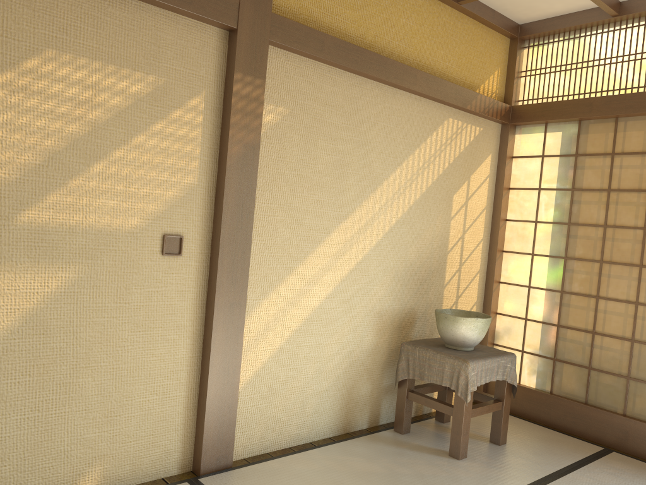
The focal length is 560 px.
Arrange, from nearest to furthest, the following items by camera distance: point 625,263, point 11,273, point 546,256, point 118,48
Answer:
point 11,273 < point 118,48 < point 625,263 < point 546,256

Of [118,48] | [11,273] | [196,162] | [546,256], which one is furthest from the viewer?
[546,256]

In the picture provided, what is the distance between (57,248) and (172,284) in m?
0.56

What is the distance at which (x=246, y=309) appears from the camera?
2.99 metres

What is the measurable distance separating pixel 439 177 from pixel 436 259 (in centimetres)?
59

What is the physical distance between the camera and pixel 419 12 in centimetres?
369

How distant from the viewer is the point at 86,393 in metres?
2.48

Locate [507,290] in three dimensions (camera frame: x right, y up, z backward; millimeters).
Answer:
(1461, -377, -4430)

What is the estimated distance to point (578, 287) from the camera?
4.01m

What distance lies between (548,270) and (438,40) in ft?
6.10

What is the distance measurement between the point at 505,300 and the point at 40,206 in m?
3.43

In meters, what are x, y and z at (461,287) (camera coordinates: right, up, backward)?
(1.06, -0.34, -4.27)

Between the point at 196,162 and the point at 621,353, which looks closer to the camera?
the point at 196,162

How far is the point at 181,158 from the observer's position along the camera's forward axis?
2680mm

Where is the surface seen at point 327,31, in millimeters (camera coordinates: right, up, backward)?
(27, 1202, -3197)

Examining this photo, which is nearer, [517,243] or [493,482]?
[493,482]

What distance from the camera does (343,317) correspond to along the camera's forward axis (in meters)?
3.47

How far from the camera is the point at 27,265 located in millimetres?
2280

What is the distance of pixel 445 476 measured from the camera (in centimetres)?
305

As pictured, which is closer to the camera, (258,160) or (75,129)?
(75,129)

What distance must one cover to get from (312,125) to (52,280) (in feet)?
5.22

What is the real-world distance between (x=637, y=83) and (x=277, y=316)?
2.87m

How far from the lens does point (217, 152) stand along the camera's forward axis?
2.80m
